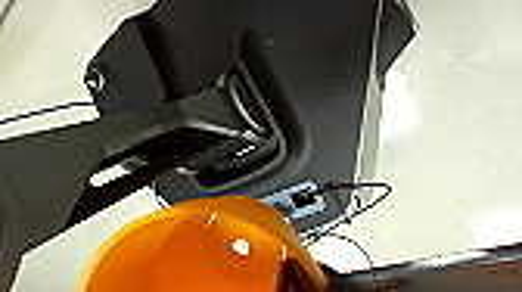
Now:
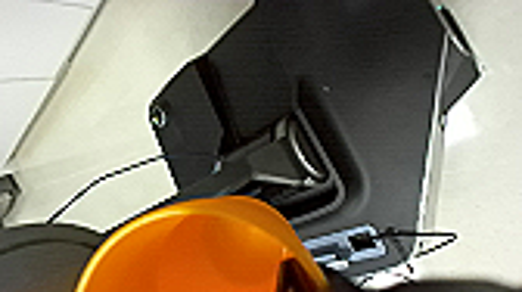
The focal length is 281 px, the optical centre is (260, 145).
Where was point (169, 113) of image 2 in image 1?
[107, 75]
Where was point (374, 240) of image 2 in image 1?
[315, 197]
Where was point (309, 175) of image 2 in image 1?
[250, 128]
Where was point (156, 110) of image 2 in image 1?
[94, 72]
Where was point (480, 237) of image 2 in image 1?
[414, 201]
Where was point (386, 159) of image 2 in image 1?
[326, 114]
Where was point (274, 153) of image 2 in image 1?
[212, 102]
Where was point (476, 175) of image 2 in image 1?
[413, 142]
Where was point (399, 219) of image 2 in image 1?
[338, 172]
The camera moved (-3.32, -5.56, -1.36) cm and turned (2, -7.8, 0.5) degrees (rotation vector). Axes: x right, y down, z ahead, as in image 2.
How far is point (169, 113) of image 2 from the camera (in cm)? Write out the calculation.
Same point in image 1: (107, 75)
Lens distortion: small
Without the rotation = (107, 75) rotated by (-2, 7.8, -0.5) degrees = (154, 90)
Shift in y = 90 − 113 = -23 px
Pixels from centre = 90 − 145 = -55 px
Depth = (focal length × move down − pixels from centre × move ahead) ÷ shift = (281 × (-5.56) − (-55) × (-1.36)) ÷ (-23) = (-1562.36 − 74.8) ÷ (-23) = -1637.16 ÷ (-23) = 71.2 cm
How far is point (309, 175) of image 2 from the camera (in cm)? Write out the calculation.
Same point in image 1: (250, 128)
Lens distortion: small
Without the rotation = (250, 128) rotated by (-2, 7.8, -0.5) degrees = (288, 138)
Shift in y = 138 − 175 = -37 px
Pixels from centre = 138 − 145 = -7 px
Depth = (focal length × move down − pixels from centre × move ahead) ÷ shift = (281 × (-5.56) − (-7) × (-1.36)) ÷ (-37) = (-1562.36 − 9.52) ÷ (-37) = -1571.88 ÷ (-37) = 42.5 cm
